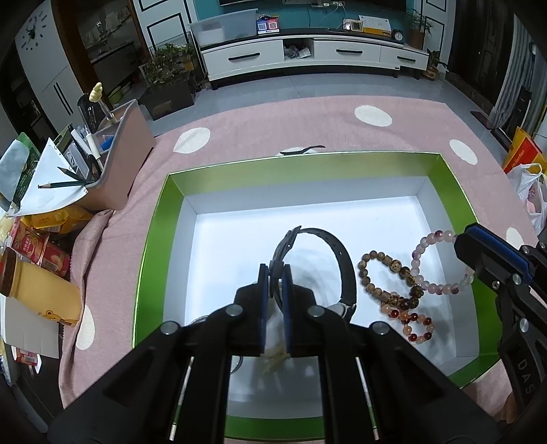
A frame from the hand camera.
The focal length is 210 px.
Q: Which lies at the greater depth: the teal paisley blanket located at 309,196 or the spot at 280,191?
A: This photo doesn't show any teal paisley blanket.
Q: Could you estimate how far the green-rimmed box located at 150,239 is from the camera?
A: Around 14.3 cm.
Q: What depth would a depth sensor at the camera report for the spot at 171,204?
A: Around 17.9 cm.
